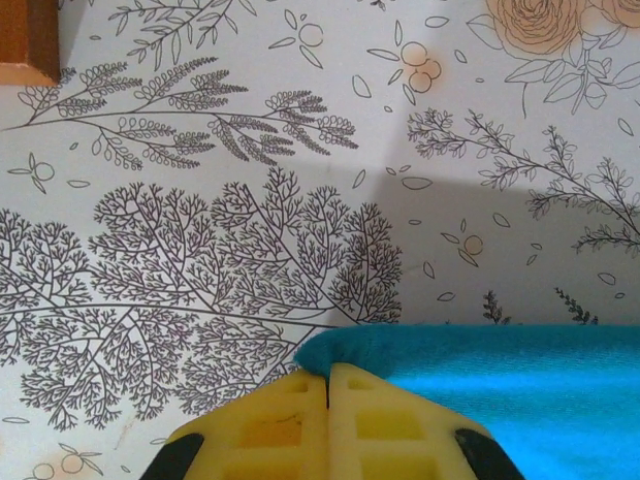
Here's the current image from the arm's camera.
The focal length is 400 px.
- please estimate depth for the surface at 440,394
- About 0.128 m.
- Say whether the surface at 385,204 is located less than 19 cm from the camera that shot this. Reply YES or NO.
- YES.
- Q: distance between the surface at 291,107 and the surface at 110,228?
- About 0.072 m.
